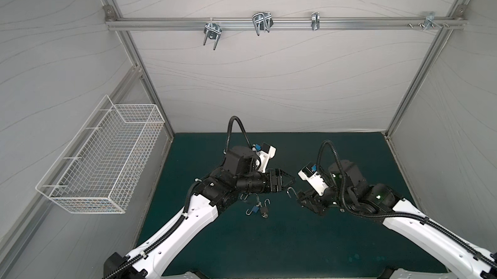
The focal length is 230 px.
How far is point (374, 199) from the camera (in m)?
0.52
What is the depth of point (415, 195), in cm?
106.1
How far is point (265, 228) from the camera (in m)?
0.92
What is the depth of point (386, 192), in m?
0.53
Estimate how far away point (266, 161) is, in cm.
65.9
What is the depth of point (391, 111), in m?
1.18
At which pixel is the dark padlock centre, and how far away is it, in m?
(264, 213), 0.942 m
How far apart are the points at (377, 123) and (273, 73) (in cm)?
63.1
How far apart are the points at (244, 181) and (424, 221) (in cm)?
41.5
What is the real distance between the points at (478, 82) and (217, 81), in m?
1.00
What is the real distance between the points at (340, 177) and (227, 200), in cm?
27.1
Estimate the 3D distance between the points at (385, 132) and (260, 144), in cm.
91.0
